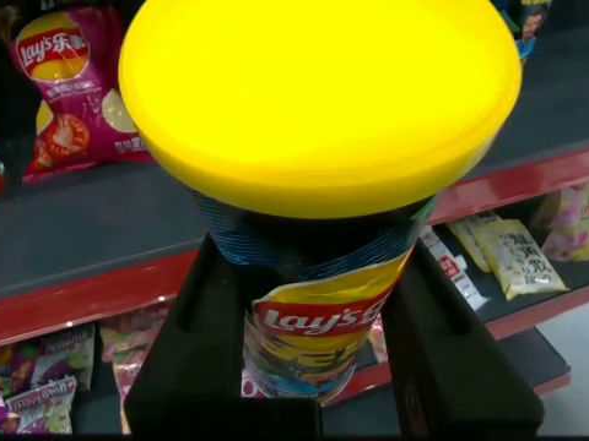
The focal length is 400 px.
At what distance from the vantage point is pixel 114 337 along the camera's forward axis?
2.391 ft

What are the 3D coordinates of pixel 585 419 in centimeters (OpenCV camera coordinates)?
(84.6, 58.0, 117.5)

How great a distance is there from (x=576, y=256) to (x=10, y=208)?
3.381 ft

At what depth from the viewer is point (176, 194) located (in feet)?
1.34

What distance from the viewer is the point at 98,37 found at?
0.43 m

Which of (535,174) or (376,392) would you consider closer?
(535,174)

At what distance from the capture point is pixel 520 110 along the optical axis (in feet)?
1.70

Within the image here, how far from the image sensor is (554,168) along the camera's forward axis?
1.478 ft

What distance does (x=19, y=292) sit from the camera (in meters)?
0.32

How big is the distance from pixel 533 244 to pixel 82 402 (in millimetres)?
955

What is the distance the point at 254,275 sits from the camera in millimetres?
77

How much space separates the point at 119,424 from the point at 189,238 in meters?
0.47

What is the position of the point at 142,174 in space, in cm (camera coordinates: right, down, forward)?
(-17.0, -5.2, 44.0)

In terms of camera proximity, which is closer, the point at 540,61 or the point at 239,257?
the point at 239,257

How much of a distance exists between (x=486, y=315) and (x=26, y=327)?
76.0 centimetres

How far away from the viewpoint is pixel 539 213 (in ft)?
2.94

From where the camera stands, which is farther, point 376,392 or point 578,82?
point 376,392

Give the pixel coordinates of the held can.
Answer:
(317, 97)
